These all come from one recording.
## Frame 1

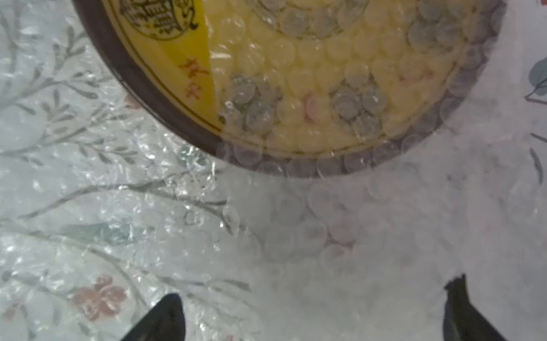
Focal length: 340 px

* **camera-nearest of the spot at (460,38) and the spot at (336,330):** spot at (460,38)
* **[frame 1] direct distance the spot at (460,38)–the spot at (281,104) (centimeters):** 7.8
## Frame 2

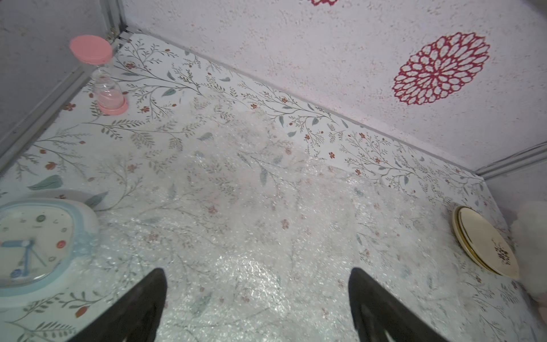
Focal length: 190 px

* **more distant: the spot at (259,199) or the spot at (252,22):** spot at (252,22)
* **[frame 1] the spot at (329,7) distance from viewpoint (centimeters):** 12.3
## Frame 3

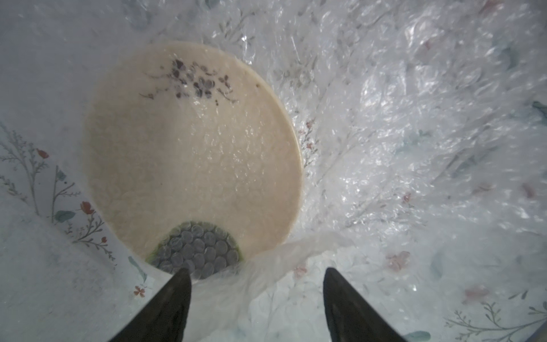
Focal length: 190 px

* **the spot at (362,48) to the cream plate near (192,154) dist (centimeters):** 12.4
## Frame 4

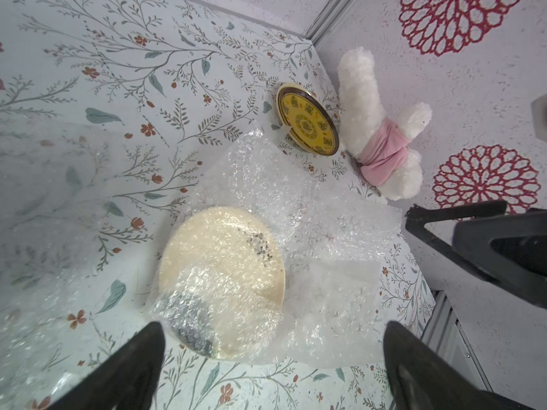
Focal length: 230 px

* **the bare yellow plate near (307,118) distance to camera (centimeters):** 46.3
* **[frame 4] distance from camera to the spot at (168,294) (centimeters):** 21.3
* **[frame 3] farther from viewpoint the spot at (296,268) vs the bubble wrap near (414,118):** spot at (296,268)
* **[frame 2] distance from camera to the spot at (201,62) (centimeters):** 44.2
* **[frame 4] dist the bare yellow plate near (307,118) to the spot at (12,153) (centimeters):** 41.2
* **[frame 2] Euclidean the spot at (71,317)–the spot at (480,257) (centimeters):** 73.7
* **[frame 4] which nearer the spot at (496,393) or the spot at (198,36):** spot at (198,36)
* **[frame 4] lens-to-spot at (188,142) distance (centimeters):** 30.0
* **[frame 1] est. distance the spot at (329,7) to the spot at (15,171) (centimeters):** 12.1
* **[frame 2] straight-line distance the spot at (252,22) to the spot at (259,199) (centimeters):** 34.6
